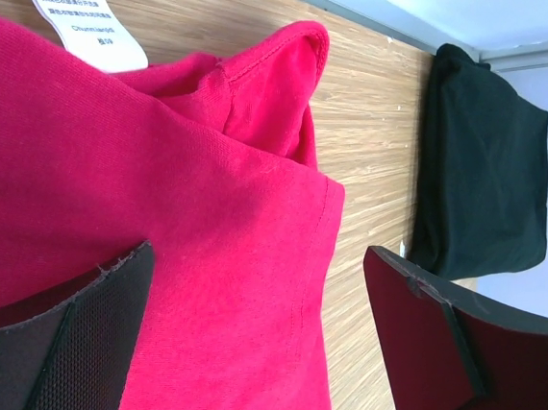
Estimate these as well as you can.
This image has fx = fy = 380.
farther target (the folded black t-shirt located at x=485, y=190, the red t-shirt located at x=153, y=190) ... folded black t-shirt
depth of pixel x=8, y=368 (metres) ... 0.06
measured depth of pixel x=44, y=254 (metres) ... 0.11
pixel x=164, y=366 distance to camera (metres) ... 0.15
